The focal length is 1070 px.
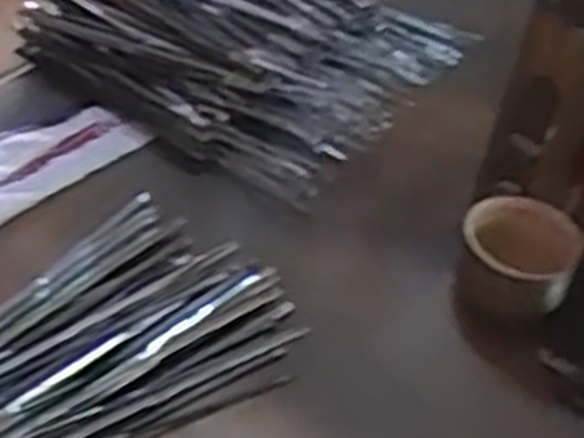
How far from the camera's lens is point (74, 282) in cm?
58.5

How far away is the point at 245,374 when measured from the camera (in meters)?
0.564

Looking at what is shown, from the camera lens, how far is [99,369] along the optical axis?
54.4 cm

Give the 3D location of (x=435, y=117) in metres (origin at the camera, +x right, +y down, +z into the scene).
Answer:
(0.095, -0.068, 0.718)

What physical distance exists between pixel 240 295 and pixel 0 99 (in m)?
0.238

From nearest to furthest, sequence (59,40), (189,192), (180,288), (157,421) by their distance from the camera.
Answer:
1. (157,421)
2. (180,288)
3. (189,192)
4. (59,40)

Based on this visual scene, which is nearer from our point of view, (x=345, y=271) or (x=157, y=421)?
(x=157, y=421)

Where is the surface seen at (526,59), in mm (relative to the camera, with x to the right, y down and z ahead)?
(124, -85, 573)

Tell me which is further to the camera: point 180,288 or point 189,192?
point 189,192

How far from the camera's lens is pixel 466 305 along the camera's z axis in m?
0.610

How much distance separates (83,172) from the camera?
2.174 ft

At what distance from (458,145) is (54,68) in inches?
10.86

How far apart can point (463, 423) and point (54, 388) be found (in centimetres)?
21.0

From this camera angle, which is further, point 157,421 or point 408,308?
point 408,308

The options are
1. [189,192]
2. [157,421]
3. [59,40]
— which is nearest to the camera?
[157,421]

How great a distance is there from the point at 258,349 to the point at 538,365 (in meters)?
0.151

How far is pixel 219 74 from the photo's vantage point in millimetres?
683

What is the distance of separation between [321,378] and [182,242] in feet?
0.382

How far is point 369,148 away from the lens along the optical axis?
0.687m

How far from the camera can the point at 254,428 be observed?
0.546m

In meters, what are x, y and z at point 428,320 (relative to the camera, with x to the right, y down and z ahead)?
(0.076, 0.057, 0.604)

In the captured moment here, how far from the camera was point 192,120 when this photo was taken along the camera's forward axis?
2.202 feet

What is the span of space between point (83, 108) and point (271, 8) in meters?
0.148
